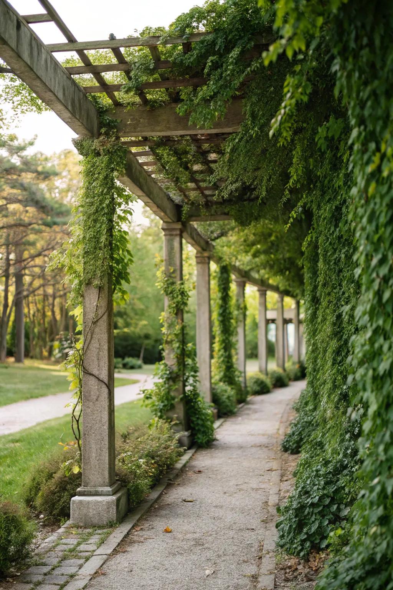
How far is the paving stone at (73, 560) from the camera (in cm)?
452.3
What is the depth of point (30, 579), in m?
4.227
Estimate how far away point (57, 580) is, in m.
4.203
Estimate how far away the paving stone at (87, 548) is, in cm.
487.1
